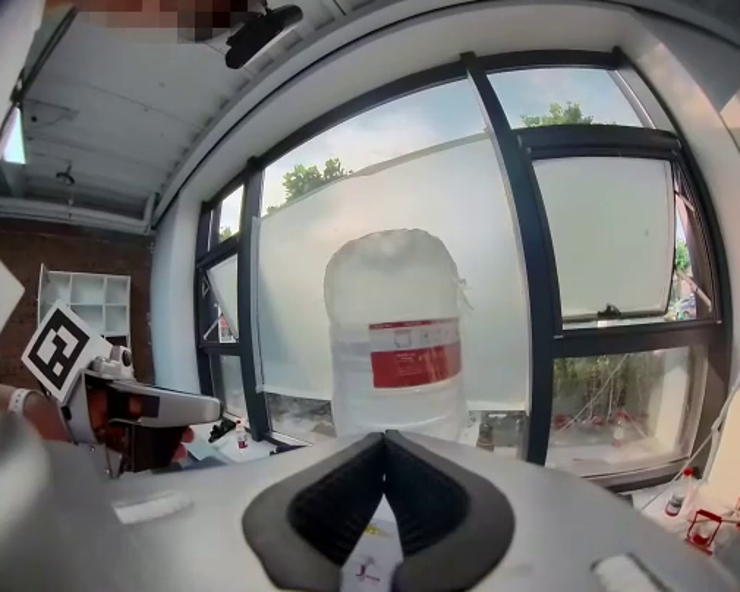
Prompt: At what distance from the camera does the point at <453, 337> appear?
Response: 0.339 m

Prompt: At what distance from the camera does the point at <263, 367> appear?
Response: 1.444 m

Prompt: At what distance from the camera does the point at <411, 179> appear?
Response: 1.019 m

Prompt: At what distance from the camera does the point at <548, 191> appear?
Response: 0.714 m

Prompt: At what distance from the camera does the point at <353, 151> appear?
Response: 1.204 m

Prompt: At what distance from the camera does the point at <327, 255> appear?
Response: 1.223 m

